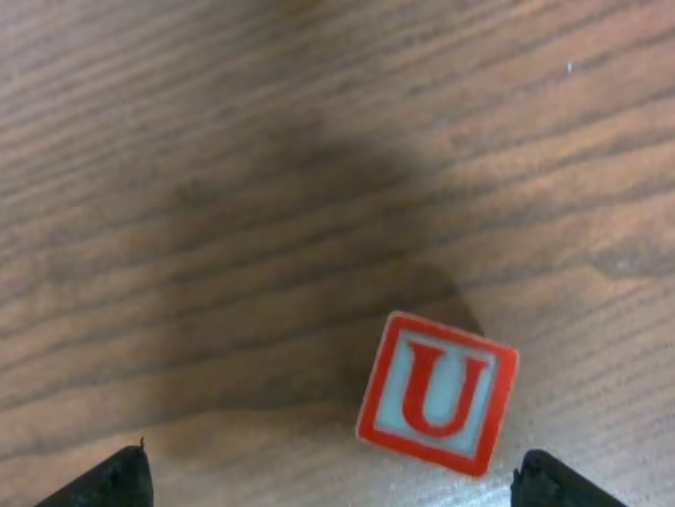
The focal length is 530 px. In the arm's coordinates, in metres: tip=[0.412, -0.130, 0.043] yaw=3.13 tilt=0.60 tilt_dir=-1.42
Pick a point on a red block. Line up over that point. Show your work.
Red block: at (443, 380)
Spot straight below the gripper: (350, 435)
Error right in the picture ≈ 0.023 m
Error up in the picture ≈ 0.016 m
Picture right, in the arm's axes = (cos(yaw), sin(yaw)) = (cos(3.13), sin(3.13)) = (-1.000, 0.012)
Picture up, in the arm's axes = (-sin(yaw), cos(yaw)) = (-0.012, -1.000)
Move = error right · picture right + error up · picture up = 0.023 · (-1.000, 0.012) + 0.016 · (-0.012, -1.000) = (-0.023, -0.016) m
New position = tip + move = (0.412, -0.130) + (-0.023, -0.016) = (0.389, -0.146) m
Length of the move = √((-0.023)² + (-0.016)²) = 0.028 m
Lined up before the move (within 0.02 m)? 0.028 ≥ 0.02, so no
